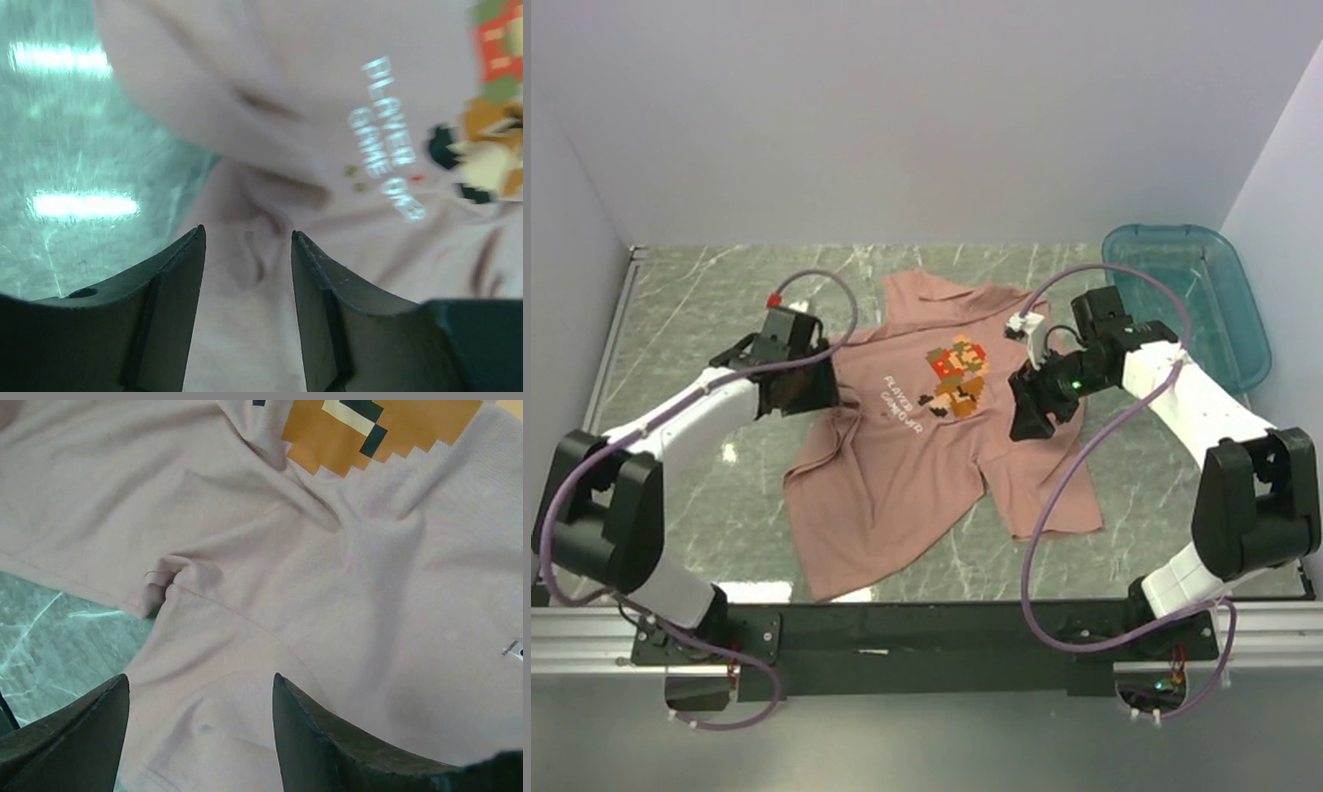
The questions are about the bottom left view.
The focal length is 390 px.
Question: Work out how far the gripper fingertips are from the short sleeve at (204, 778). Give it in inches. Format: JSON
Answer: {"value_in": 5.9}

